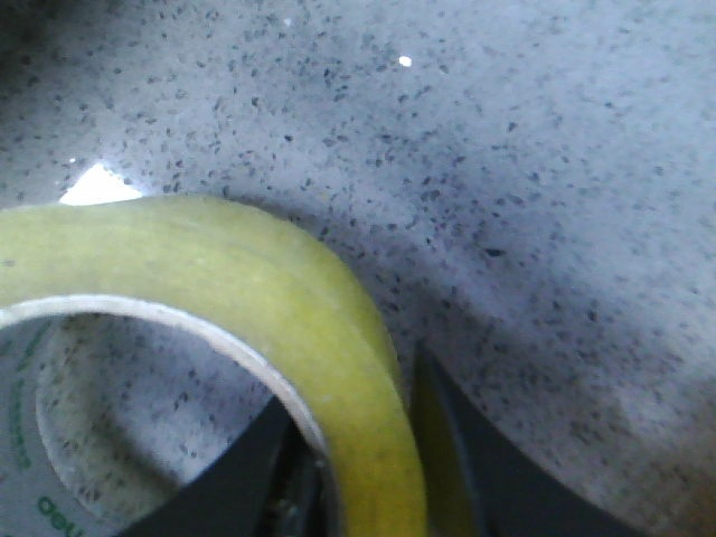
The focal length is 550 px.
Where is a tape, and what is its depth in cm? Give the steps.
Pixel: (222, 271)
Endpoints: (30, 207), (413, 438)
Size in the image = sqrt((413 - 30)**2 + (438 - 207)**2) = 447 px
Physical size ~ 7.0 cm
Distance = focal length * physical size / size in the image = 550 * 7.0 / 447 = 8.6 cm
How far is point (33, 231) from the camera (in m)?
0.080
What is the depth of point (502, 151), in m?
0.162
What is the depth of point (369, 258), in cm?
16.2
